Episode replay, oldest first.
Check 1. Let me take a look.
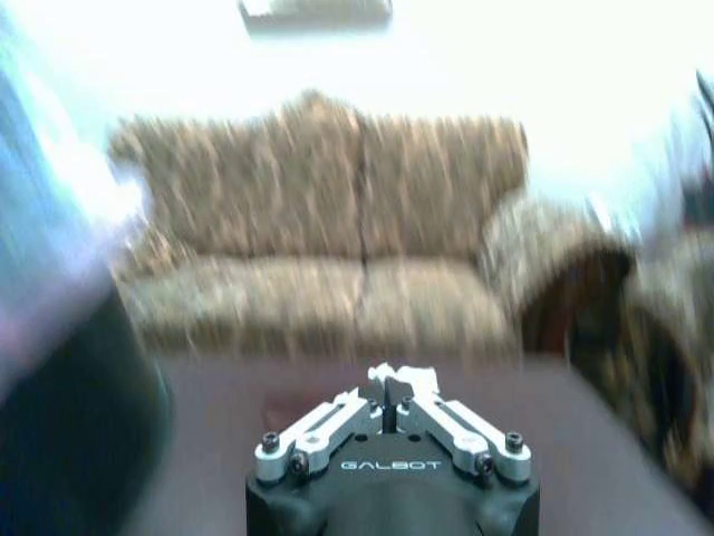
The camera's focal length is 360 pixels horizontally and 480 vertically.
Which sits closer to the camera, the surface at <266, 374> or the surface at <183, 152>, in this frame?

The surface at <266, 374>.

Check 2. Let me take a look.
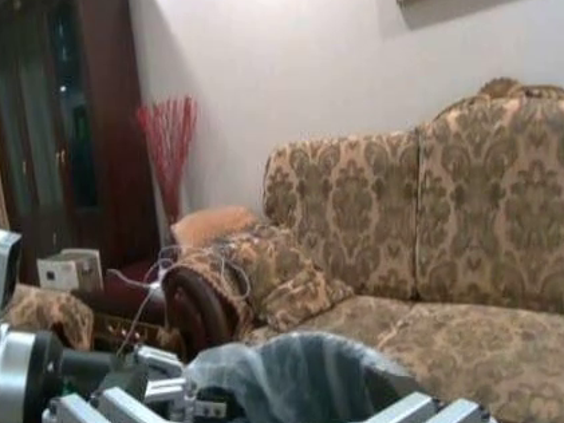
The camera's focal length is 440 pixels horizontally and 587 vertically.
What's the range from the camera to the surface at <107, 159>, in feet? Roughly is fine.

9 feet.

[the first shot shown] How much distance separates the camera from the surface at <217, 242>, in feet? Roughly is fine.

6 feet.

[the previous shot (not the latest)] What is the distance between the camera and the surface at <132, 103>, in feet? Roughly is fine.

7 feet.

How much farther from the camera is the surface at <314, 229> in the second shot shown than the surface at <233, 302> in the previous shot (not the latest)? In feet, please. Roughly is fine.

3 feet.

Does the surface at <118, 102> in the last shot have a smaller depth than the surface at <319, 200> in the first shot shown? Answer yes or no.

No.

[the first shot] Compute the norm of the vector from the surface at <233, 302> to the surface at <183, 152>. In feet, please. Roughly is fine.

3 feet.

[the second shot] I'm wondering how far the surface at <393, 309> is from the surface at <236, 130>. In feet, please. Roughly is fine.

4 feet.

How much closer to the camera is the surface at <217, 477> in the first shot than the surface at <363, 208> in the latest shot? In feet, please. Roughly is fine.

5 feet.

